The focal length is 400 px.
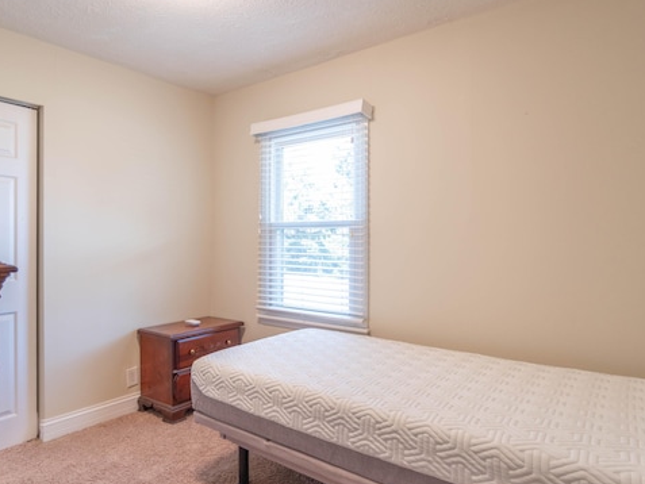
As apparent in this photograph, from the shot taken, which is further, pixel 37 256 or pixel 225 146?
pixel 225 146

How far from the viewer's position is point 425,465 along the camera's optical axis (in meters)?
1.24

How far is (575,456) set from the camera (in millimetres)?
1063

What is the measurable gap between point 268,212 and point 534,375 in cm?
202

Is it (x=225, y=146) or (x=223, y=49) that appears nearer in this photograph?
(x=223, y=49)

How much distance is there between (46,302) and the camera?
2399 mm

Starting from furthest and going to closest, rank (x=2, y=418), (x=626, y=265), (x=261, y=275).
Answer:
1. (x=261, y=275)
2. (x=2, y=418)
3. (x=626, y=265)

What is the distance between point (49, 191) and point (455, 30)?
8.51 ft

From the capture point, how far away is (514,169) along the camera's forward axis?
2094 mm

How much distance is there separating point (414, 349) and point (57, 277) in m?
2.23

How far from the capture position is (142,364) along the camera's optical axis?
9.31ft

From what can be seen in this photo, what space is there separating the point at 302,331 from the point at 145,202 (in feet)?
5.06

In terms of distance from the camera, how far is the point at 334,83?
2718mm

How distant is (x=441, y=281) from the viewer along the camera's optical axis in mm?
2296

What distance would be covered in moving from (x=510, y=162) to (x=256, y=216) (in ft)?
5.93

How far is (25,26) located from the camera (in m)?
2.22

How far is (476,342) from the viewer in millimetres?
2176

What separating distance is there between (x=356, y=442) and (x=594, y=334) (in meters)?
1.29

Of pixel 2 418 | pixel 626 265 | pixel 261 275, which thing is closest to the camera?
pixel 626 265

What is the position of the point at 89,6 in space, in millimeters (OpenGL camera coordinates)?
(-1202, 1215, -2030)

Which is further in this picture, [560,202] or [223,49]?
[223,49]

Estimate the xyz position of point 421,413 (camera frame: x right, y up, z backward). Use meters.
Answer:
(0.33, -0.57, -1.33)

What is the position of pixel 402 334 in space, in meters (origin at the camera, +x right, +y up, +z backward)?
(0.48, -0.57, -2.43)
